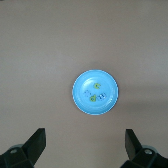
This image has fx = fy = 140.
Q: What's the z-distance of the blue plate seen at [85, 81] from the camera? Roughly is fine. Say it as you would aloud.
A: six hundred eleven millimetres
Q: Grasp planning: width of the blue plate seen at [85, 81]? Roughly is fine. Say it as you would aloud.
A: two hundred two millimetres
